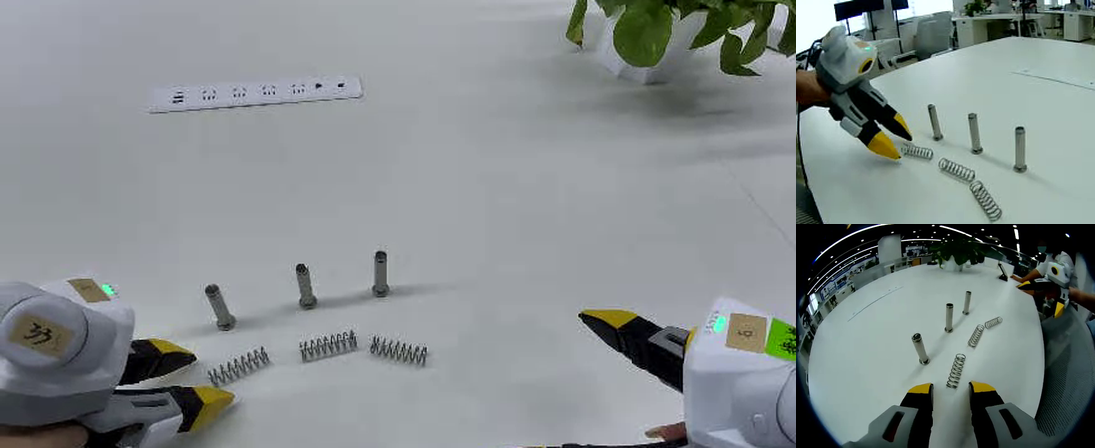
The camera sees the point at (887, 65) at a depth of 242.4 centimeters.
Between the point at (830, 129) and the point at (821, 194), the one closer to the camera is the point at (821, 194).
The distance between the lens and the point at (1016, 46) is 100.4 centimeters.
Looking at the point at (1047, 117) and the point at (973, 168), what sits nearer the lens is the point at (973, 168).
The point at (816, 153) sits 42.6 centimeters from the camera.
